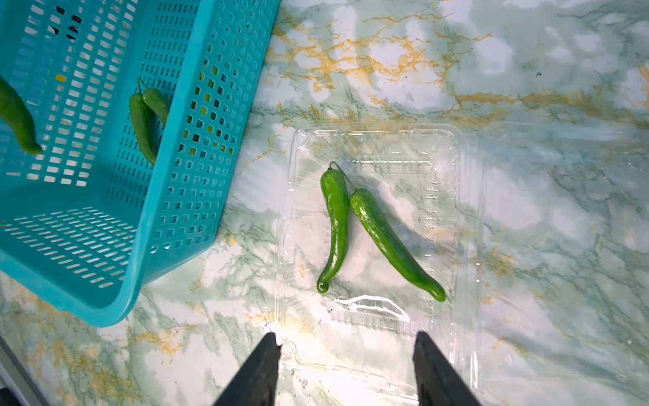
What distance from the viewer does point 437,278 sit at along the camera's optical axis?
222 mm

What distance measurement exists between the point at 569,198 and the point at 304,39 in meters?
0.27

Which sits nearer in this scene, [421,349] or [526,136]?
[421,349]

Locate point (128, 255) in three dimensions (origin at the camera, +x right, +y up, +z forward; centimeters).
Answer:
(-18.5, -4.6, 26.7)

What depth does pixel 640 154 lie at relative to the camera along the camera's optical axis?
185 millimetres

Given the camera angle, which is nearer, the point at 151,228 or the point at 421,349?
the point at 421,349

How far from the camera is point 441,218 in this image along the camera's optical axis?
22.5cm

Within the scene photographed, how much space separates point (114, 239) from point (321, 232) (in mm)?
215

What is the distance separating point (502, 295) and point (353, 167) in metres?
0.16

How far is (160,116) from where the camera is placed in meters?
0.31

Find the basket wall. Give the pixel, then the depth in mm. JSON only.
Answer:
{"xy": [204, 124], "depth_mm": 225}

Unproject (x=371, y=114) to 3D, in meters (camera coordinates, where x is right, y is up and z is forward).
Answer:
(0.046, 0.078, 0.253)

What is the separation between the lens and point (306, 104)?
27.6 cm

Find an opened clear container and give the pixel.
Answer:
(451, 251)

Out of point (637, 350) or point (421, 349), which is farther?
point (637, 350)

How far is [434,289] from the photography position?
21.2 cm

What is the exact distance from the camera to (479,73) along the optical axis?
0.738 ft

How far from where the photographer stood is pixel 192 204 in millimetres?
241

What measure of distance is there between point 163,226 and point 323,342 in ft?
0.53
